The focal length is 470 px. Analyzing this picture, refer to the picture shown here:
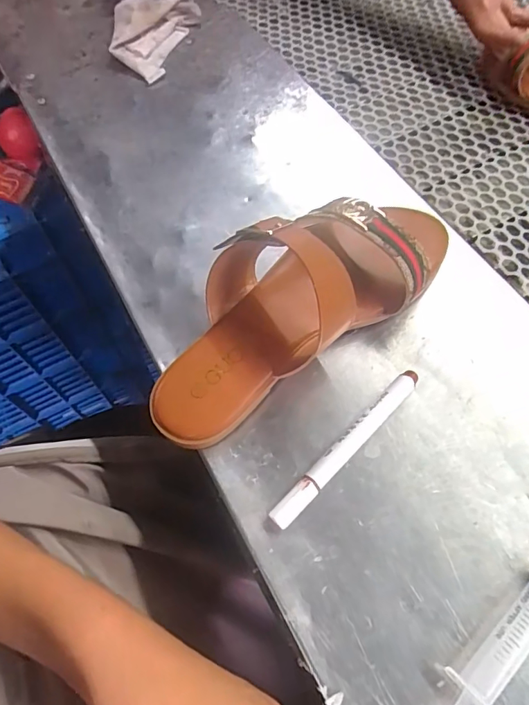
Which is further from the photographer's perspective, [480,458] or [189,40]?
[189,40]

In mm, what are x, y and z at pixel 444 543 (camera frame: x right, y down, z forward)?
(101, 107, 262)

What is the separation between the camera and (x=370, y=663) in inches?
9.32

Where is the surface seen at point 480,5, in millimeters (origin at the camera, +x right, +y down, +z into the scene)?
(202, -324, 438)

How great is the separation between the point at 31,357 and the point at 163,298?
1.498 ft

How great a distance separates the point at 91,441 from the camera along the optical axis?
1.321 ft

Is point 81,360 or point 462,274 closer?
point 462,274

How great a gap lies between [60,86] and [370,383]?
0.422 meters

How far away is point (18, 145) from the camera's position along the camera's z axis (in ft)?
1.808

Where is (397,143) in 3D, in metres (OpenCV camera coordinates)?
(0.126, -0.198, 0.444)

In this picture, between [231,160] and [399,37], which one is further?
[399,37]

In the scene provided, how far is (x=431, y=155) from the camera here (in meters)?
0.434

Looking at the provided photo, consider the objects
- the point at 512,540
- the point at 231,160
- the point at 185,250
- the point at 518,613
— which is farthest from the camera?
the point at 231,160

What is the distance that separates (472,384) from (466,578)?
0.116m

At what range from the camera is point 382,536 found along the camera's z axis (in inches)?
10.43

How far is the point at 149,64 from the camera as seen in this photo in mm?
467

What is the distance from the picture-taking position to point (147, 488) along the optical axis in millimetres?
389

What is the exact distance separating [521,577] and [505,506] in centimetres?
3.7

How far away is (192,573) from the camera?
36.3 cm

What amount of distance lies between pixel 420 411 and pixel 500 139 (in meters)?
0.303

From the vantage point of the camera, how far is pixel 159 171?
0.404 meters

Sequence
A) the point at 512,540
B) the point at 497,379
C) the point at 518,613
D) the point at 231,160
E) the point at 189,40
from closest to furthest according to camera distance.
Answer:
the point at 518,613
the point at 512,540
the point at 497,379
the point at 231,160
the point at 189,40

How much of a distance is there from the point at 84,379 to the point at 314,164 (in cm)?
58.0
